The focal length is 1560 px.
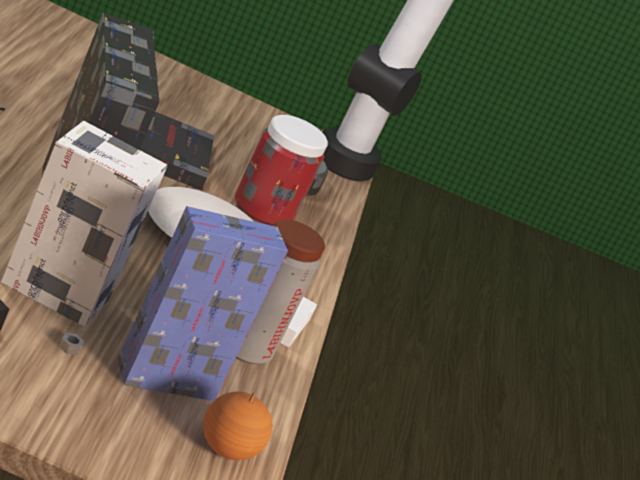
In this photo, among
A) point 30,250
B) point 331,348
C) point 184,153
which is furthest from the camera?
point 331,348

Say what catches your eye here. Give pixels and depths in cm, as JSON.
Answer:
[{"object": "box", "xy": [83, 222], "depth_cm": 146.4}]

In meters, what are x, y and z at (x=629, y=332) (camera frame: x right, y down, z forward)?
(0.836, 0.250, 4.223)

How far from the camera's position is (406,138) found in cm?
444.7

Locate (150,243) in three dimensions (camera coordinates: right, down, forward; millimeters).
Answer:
(-184, 4, 1696)

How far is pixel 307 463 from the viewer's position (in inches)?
121.14

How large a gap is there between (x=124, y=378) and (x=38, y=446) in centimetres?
14.8

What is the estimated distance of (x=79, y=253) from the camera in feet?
4.85

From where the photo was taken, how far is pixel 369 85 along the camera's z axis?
2.00 meters

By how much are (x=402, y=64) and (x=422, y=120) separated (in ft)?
7.97

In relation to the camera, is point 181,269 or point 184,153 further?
point 184,153

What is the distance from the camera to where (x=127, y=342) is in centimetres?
146.9

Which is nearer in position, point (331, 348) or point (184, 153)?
point (184, 153)

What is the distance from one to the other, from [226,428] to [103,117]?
1.120ft

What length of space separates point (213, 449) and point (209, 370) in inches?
3.43

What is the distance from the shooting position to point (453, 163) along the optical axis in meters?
4.48

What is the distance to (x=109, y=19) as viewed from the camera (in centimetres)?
164.2

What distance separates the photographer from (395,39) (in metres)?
1.99
